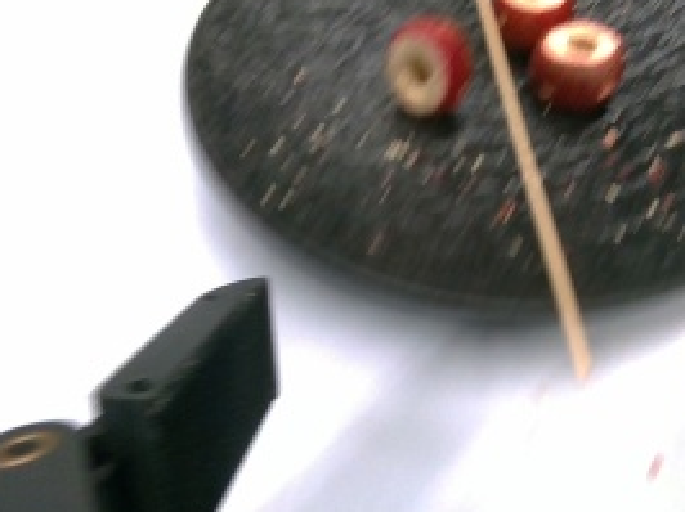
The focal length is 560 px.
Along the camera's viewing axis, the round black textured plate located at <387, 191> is 7 inches out.
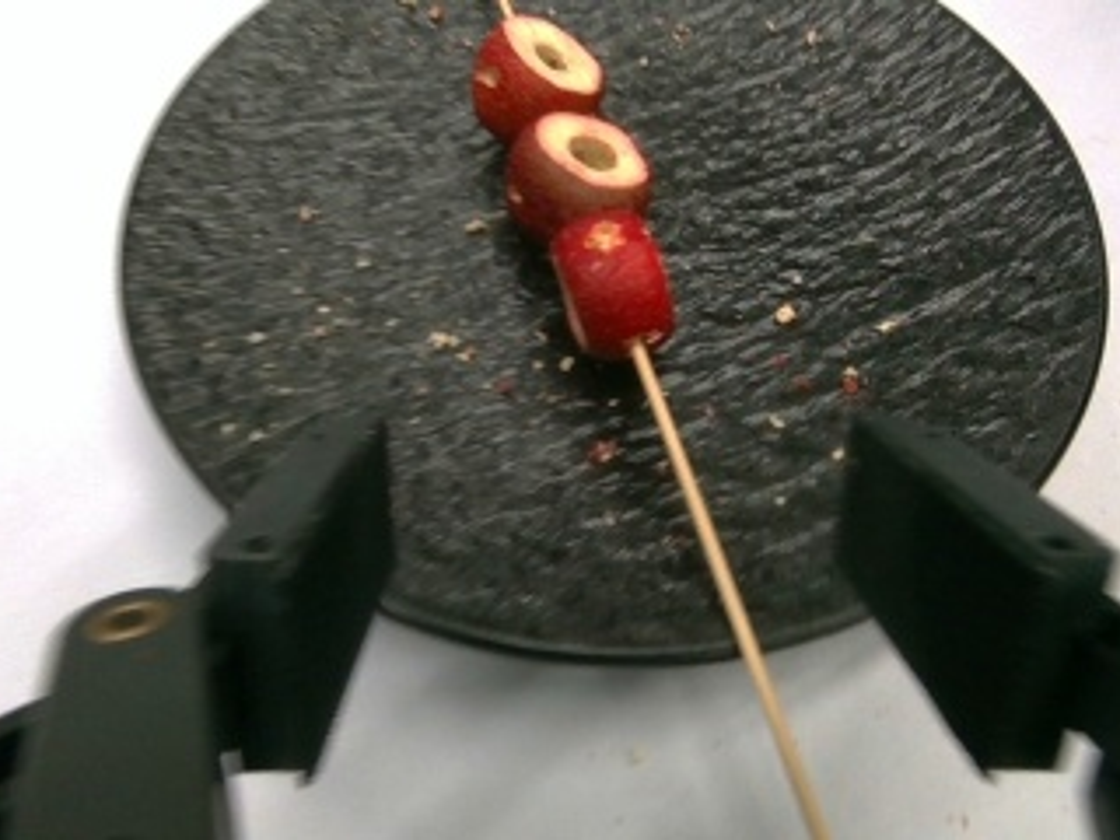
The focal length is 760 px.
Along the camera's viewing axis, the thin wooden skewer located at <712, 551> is 5 inches out.
